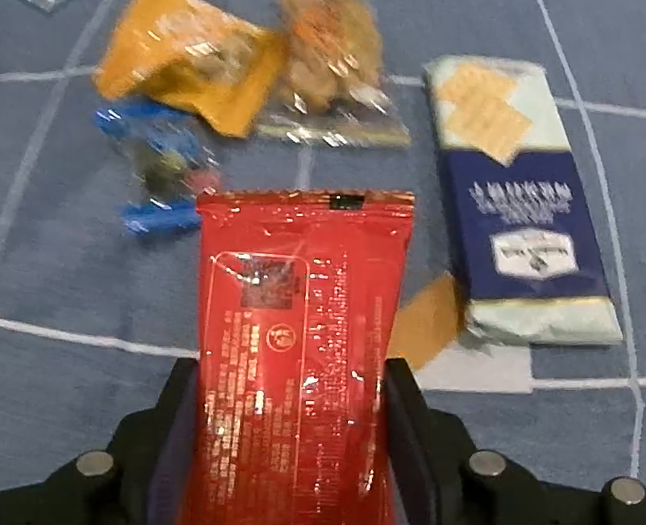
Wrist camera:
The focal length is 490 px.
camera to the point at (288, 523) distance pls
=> 9.9 cm
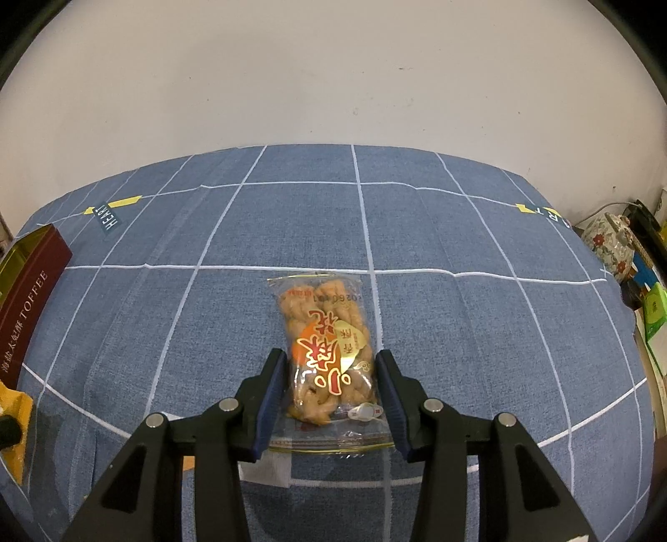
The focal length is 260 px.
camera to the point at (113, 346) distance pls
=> 12.4 cm
